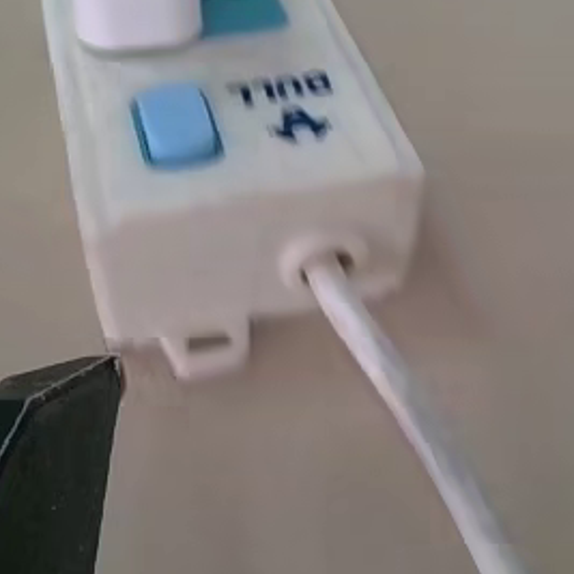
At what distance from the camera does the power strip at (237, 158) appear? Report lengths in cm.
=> around 14.7cm
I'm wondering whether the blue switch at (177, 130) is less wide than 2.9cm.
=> yes
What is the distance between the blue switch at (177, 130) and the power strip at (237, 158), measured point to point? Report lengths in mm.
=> around 11mm
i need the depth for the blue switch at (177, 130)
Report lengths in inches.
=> around 5.8in
